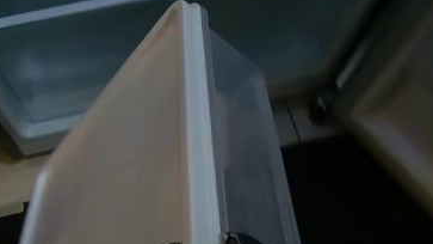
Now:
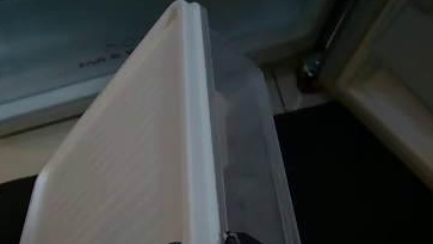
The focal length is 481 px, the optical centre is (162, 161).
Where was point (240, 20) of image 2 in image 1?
[265, 54]
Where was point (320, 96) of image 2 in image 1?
[331, 127]
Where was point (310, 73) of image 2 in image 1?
[323, 106]
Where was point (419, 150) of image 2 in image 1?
[427, 174]
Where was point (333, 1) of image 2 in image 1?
[349, 41]
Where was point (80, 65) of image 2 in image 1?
hidden
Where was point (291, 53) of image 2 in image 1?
[305, 88]
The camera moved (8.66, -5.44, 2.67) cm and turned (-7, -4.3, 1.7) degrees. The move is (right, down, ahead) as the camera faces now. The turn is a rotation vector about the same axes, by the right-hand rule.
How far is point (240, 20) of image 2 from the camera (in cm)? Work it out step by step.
Match in image 1: (265, 54)
Lens distortion: small
With the camera's turn undone = (265, 54) rotated by (7, 4.3, -1.7) degrees = (304, -16)
Disparity in x = 304 − 240 = 64 px
Pixels from centre = 304 − 162 = 142 px
Depth = (focal length × move right − pixels from centre × move ahead) ÷ disparity = (481 × 8.66 − 142 × 2.67) ÷ 64 = (4165.46 − 379.14) ÷ 64 = 3786.32 ÷ 64 = 59.2 cm
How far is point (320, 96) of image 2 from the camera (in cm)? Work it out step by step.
Match in image 1: (331, 127)
Lens distortion: small
With the camera's turn undone = (331, 127) rotated by (7, 4.3, -1.7) degrees = (374, 59)
Disparity in x = 374 − 320 = 54 px
Pixels from centre = 374 − 162 = 212 px
Depth = (focal length × move right − pixels from centre × move ahead) ÷ disparity = (481 × 8.66 − 212 × 2.67) ÷ 54 = (4165.46 − 566.04) ÷ 54 = 3599.42 ÷ 54 = 66.7 cm
